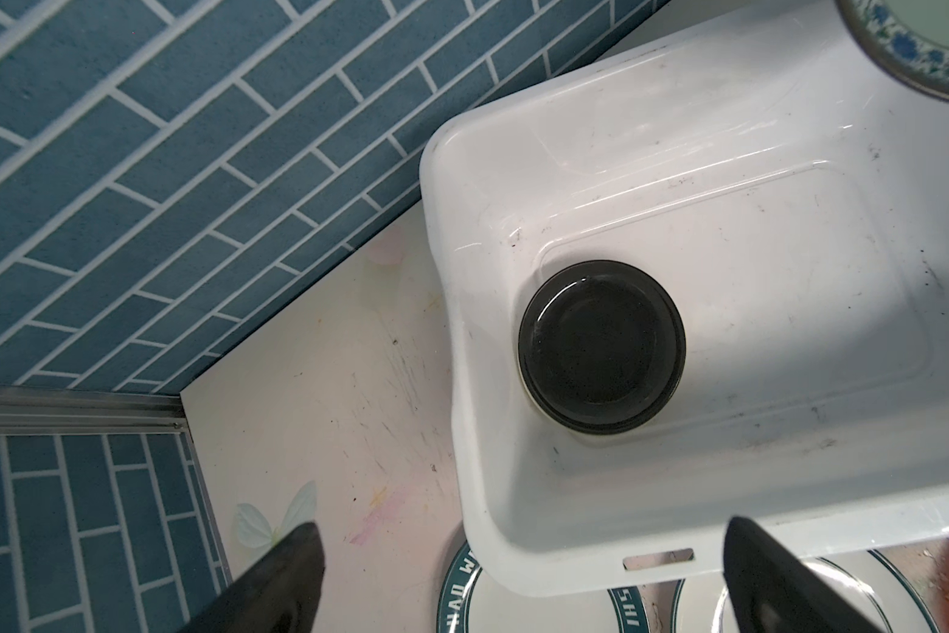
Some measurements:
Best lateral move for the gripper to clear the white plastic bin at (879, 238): left.
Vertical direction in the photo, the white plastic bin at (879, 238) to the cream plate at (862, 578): down.
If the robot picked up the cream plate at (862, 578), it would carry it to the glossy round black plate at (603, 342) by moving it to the left in the frame.
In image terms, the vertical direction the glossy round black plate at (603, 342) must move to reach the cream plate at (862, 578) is down.
